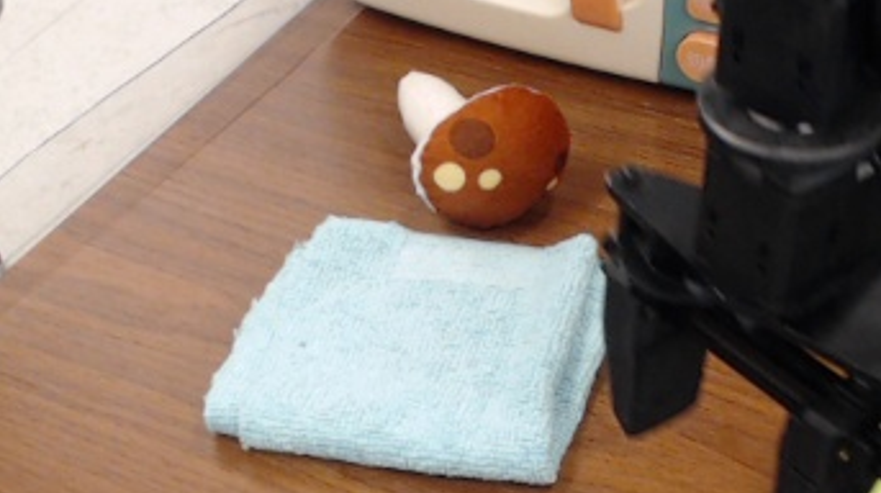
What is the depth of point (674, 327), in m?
0.398
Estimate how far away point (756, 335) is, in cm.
37.1
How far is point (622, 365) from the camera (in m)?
0.398
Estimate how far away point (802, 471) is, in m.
0.357
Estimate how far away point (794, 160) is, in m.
0.318
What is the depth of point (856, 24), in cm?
30.7
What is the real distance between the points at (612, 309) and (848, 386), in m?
0.071
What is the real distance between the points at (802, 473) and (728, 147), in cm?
7.9
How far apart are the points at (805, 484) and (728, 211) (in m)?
0.065
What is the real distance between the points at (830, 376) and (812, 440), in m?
0.020
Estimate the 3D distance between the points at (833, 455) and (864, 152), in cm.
6.7
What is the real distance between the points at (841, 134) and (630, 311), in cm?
8.4
